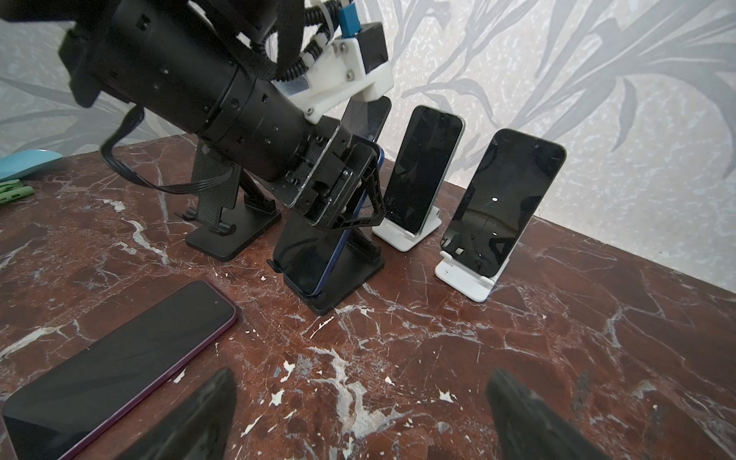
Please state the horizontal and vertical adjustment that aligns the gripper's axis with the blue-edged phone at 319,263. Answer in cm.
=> left 4.0, down 4.6
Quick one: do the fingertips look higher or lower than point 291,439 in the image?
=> higher
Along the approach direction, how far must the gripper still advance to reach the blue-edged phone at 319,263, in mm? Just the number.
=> 144
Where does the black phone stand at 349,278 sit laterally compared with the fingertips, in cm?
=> left 1.4
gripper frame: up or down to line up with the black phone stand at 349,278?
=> down
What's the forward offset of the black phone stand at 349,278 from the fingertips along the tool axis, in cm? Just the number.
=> 19.1
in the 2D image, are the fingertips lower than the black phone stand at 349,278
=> yes
